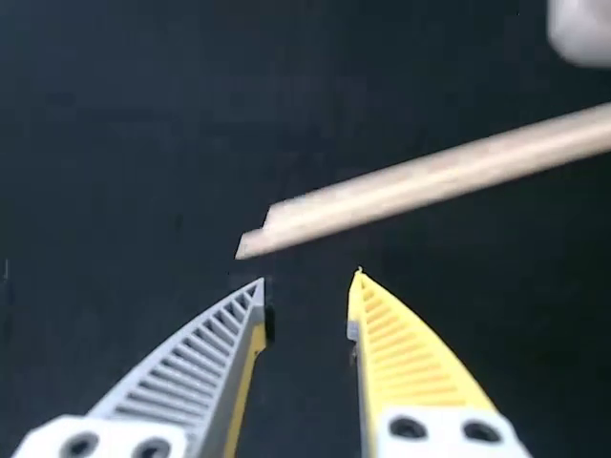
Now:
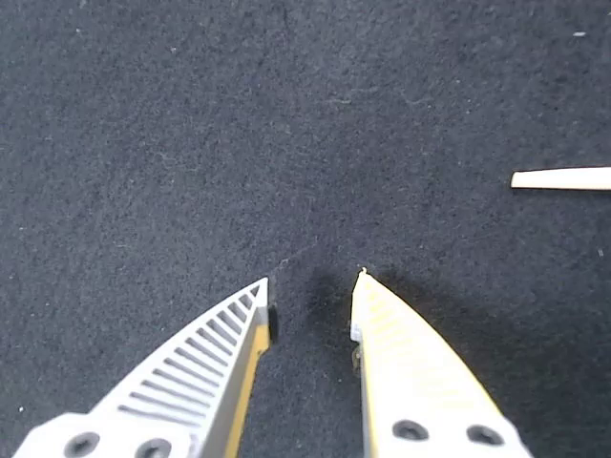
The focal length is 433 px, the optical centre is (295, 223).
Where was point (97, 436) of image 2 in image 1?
on the gripper
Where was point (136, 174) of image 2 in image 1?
hidden
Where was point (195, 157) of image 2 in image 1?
hidden
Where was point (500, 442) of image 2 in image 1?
on the gripper
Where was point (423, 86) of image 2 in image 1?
hidden
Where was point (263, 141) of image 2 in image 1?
hidden
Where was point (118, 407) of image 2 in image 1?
on the gripper
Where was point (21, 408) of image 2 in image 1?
out of view
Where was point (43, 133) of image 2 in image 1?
out of view
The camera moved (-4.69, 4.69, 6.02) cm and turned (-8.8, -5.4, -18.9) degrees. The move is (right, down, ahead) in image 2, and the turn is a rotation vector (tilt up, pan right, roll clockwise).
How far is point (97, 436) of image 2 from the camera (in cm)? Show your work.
In image 1: it moves with the camera, so can't triangulate
Depth by eye ≈ 7.1 cm
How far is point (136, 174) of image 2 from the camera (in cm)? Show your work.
In image 1: hidden, so can't triangulate
Depth by eye ≈ 14.7 cm
